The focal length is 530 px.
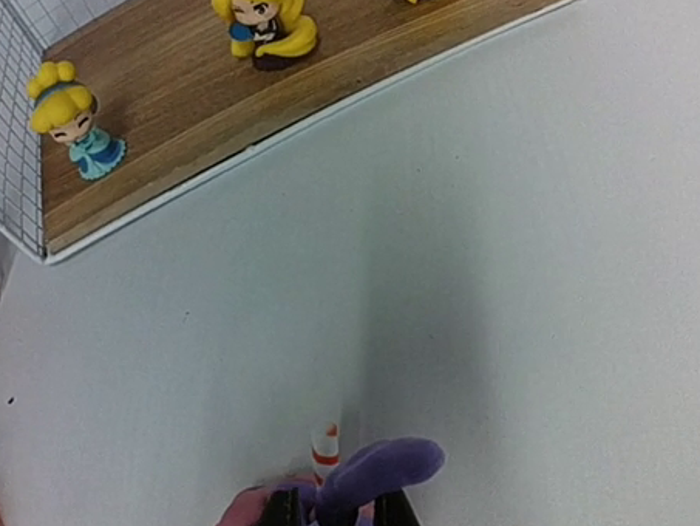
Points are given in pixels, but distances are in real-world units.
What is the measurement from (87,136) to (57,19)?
239 mm

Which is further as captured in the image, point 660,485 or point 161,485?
point 161,485

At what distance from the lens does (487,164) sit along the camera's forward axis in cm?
19.8

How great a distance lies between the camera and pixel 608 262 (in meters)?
0.169

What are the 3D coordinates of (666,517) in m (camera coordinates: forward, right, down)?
(0.126, 0.094, 0.076)

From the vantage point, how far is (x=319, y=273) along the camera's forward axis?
0.192m

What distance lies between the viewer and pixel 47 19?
0.366m

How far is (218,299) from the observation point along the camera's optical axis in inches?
7.69

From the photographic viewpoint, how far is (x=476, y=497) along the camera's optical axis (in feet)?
0.473

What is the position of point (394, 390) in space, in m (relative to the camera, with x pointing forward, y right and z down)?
(0.165, 0.014, 0.040)

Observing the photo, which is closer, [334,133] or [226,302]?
[226,302]

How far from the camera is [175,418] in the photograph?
176mm

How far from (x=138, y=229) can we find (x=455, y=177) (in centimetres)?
13.7

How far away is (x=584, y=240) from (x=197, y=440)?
0.151m

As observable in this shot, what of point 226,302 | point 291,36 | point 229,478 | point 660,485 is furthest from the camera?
point 291,36

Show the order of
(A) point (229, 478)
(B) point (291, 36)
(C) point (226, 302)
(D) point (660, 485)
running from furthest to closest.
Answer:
(B) point (291, 36)
(C) point (226, 302)
(A) point (229, 478)
(D) point (660, 485)

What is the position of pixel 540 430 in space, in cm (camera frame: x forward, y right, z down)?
(14.9, 5.7, 5.1)

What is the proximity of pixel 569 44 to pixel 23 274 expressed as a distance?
285mm

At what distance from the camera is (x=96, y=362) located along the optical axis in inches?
7.60

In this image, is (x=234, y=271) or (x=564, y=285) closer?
(x=564, y=285)

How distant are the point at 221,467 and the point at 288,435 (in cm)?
2.6

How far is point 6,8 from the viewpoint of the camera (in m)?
0.282

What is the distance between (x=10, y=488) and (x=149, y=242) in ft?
0.402
